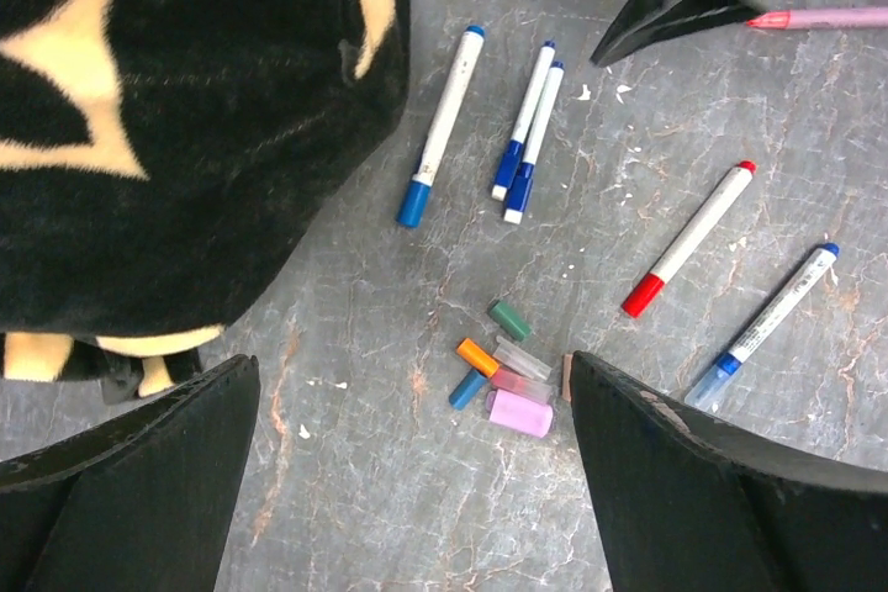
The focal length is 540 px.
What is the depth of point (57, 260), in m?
0.223
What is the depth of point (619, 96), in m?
0.359
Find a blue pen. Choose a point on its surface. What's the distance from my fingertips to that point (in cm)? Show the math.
Where the fingertips would meet: at (411, 364), depth ≈ 14.9 cm
Blue pen: at (517, 197), depth ≈ 36.1 cm
Ahead = object depth − fingertip depth = 36.1 − 14.9 = 21.2 cm
Right of the fingertips ≈ 6.8 cm
Down from the fingertips ≈ -8.6 cm
Straight-line distance = √(ahead² + right² + down²) = √(21.2² + 6.8² + (-8.6)²) = 23.9 cm
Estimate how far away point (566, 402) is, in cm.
36.8
